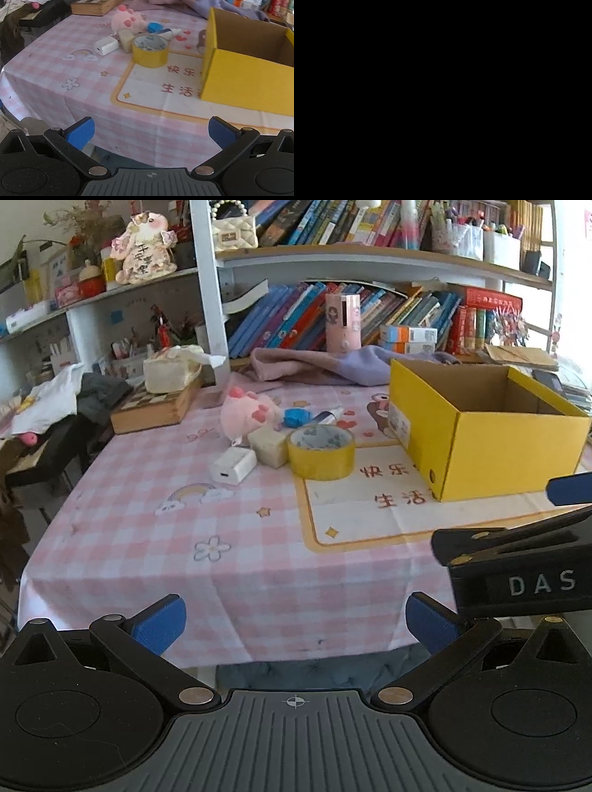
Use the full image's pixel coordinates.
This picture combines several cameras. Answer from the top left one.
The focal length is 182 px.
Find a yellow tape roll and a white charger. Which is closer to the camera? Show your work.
Yellow tape roll: pixel (150, 54), depth ≈ 39.7 cm
White charger: pixel (106, 45), depth ≈ 44.0 cm
Depths: 39.7 < 44.0
Closer: yellow tape roll
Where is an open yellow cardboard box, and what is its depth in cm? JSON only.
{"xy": [261, 81], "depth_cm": 27.7}
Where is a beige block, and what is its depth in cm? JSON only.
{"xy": [127, 38], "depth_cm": 44.5}
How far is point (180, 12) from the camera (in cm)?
68.6
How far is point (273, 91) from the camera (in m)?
0.282
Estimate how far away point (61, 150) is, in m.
0.065
